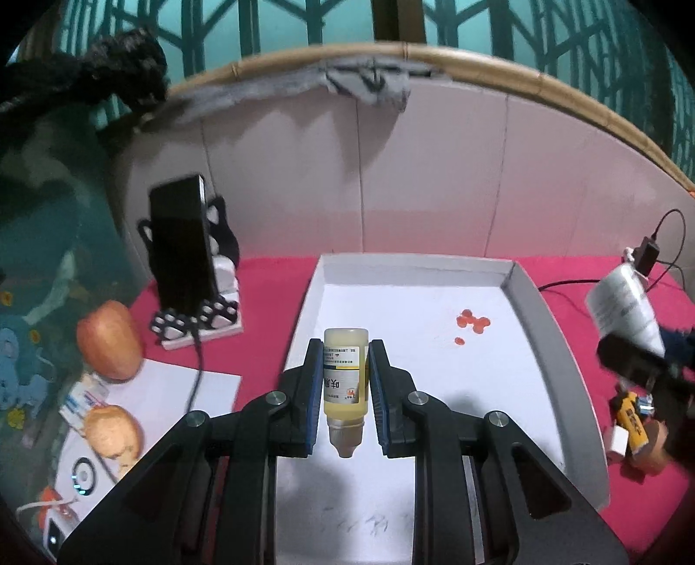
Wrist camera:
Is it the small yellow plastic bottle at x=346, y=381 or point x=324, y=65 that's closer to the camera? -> small yellow plastic bottle at x=346, y=381
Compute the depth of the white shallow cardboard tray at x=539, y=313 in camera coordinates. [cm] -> 23.1
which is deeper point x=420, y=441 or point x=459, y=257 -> point x=459, y=257
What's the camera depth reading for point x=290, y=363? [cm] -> 20.0
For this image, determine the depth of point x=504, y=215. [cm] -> 33.6
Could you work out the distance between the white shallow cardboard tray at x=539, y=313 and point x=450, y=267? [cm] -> 12.2
